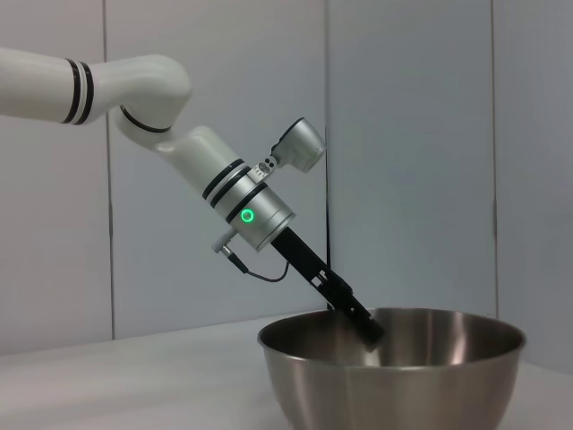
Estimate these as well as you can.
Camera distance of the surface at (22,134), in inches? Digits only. 30.0
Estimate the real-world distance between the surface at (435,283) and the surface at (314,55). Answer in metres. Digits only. 0.469
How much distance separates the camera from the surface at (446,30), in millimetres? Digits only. 761
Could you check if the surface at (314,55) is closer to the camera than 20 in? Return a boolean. False
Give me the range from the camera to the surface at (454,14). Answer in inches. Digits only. 29.4
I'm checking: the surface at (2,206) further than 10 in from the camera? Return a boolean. True
